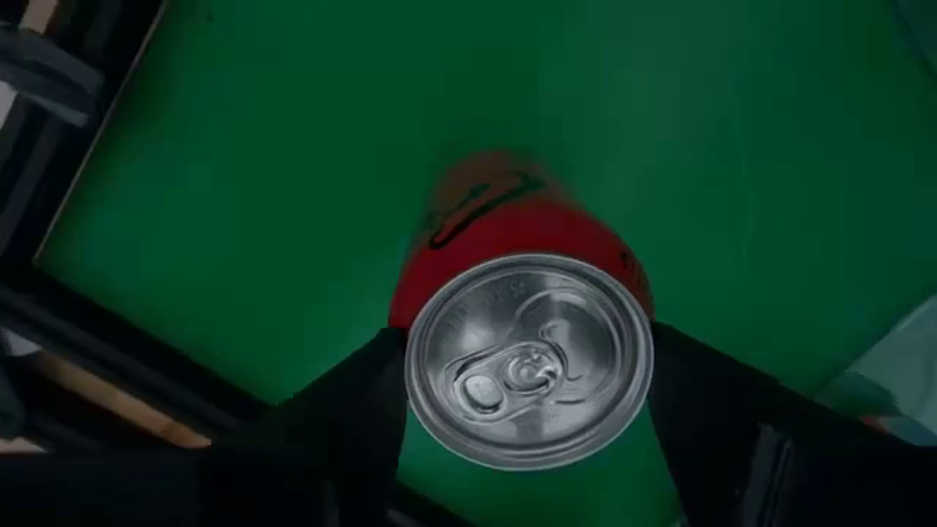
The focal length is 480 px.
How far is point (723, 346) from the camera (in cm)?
24.2
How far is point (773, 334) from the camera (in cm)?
24.0
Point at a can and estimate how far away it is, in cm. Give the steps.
Location: (521, 305)
Edge pixels: (473, 459), (575, 205)
Size in the image = √((575 - 473)² + (459 - 205)²) = 274 px
Real size ≈ 6.0 cm
Depth = focal length × real size / size in the image = 480 × 6.0 / 274 = 10.5 cm
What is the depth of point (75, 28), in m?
0.18
